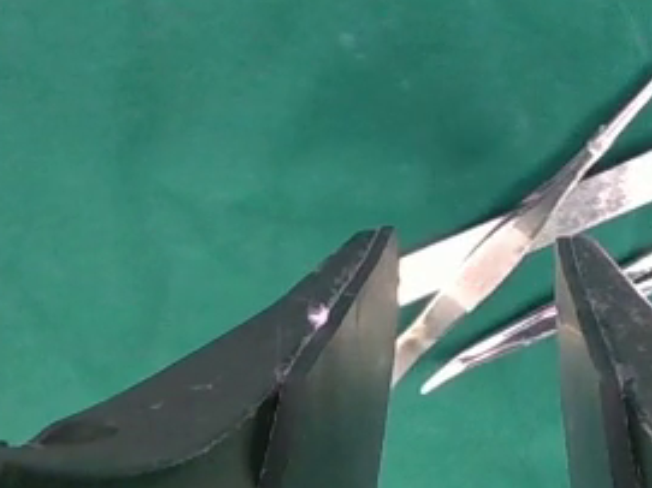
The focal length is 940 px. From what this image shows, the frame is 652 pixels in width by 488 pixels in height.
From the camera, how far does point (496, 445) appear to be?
0.199m

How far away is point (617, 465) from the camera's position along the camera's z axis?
0.061 m

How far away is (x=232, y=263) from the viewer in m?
0.189

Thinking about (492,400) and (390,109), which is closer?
(390,109)

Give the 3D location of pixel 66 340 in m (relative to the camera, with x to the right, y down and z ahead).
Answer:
(-0.051, 0.019, 0.205)

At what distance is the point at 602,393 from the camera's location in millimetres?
82

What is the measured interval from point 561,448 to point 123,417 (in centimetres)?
13.3

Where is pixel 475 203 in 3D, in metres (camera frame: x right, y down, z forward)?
(0.028, -0.007, 0.173)

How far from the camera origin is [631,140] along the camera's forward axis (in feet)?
0.529

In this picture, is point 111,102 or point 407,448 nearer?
point 111,102

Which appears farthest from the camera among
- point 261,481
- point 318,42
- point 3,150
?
point 3,150

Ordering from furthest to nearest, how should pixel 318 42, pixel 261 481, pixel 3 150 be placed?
1. pixel 3 150
2. pixel 318 42
3. pixel 261 481

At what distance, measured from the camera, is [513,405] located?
0.193 meters

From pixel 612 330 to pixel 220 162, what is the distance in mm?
98

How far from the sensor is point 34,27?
17.3cm

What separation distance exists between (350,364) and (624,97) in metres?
0.077

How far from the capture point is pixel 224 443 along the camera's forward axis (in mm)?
73

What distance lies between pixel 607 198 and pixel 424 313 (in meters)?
0.043

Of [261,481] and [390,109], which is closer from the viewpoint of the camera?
[261,481]

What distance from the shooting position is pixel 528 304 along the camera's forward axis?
0.181 metres

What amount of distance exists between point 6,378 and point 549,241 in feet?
0.382

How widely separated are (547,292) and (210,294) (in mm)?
66

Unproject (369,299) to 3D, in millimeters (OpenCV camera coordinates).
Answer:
(6, 7, 123)
